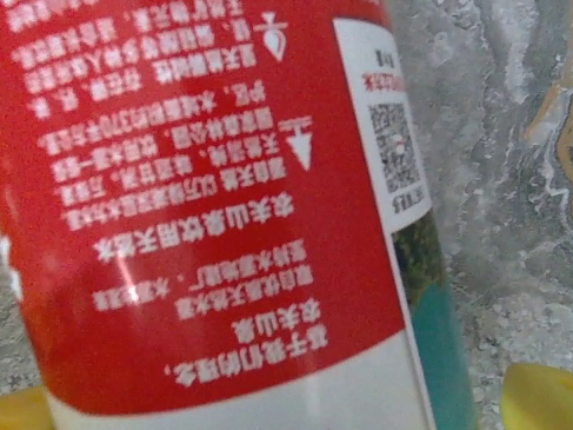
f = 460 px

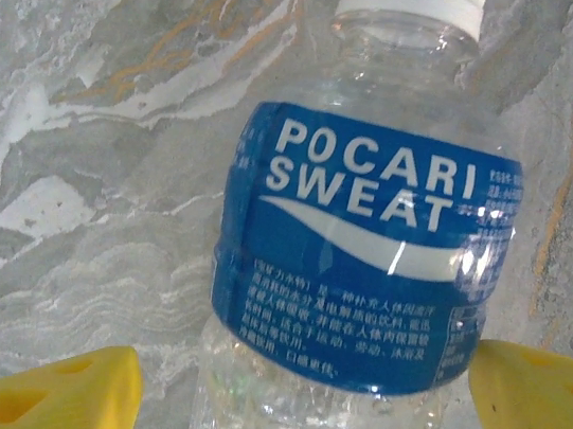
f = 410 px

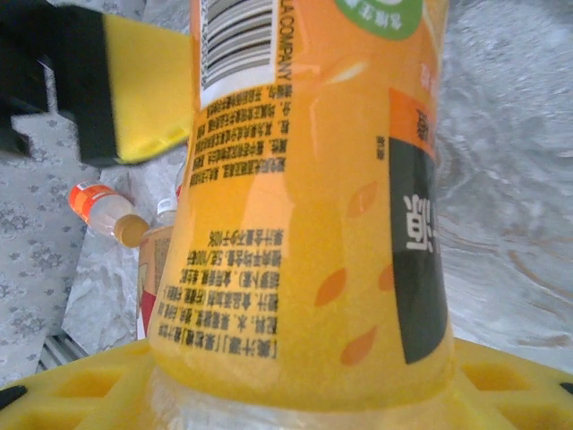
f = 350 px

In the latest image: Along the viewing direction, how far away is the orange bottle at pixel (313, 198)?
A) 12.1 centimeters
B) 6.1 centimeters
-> B
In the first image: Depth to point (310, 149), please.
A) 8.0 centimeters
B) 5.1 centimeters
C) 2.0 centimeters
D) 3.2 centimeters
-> B
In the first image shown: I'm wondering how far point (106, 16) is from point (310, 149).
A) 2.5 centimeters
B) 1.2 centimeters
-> A
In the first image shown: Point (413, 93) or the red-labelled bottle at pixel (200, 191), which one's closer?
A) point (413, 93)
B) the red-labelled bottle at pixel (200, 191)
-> B
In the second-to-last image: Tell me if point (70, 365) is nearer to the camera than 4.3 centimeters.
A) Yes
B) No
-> B
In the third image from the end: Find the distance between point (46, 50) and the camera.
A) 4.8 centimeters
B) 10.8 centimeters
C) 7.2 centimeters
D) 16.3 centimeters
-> A
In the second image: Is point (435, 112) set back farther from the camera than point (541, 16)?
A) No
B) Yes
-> A
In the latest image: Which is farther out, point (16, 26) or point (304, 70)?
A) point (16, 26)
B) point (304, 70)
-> A
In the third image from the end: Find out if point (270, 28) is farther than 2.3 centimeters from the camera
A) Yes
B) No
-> A
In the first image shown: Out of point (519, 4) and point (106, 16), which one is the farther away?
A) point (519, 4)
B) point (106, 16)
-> A
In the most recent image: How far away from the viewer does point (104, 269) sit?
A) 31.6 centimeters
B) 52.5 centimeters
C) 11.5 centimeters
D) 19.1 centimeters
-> B
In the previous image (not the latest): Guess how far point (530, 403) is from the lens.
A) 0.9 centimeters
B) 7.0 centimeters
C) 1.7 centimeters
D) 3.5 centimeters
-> B
